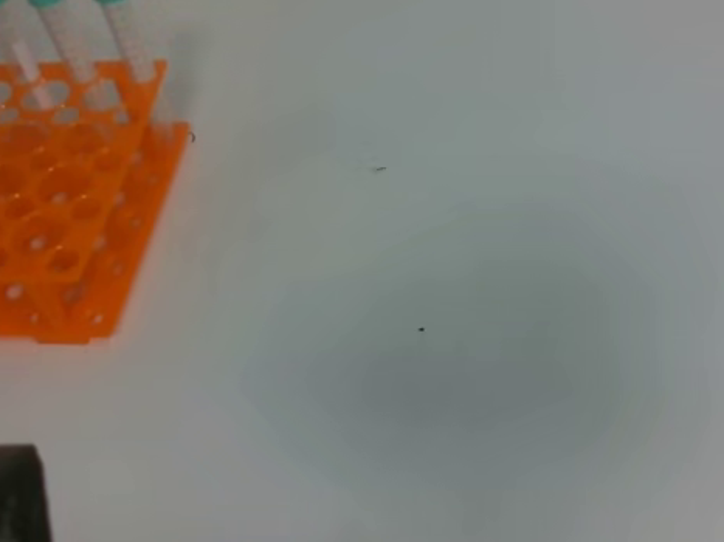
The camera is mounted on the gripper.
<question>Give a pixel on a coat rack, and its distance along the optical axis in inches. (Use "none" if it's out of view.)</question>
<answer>none</answer>
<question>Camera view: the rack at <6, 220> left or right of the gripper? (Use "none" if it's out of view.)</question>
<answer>I'm going with left.</answer>
